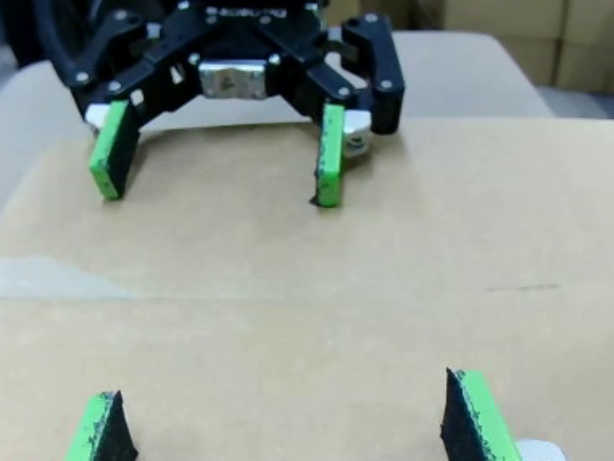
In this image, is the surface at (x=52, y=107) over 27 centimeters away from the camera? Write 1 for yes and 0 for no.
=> 1
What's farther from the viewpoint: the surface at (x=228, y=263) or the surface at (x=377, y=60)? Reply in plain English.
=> The surface at (x=377, y=60), by depth.
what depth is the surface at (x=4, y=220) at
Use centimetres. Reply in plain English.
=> The surface at (x=4, y=220) sits about 22.8 centimeters away.
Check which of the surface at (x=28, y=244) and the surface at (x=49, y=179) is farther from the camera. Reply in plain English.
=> the surface at (x=49, y=179)
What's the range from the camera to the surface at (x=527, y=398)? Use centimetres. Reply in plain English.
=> Around 14.6 centimeters.
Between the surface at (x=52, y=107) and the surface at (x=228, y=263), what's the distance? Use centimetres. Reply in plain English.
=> ~46.8 centimeters
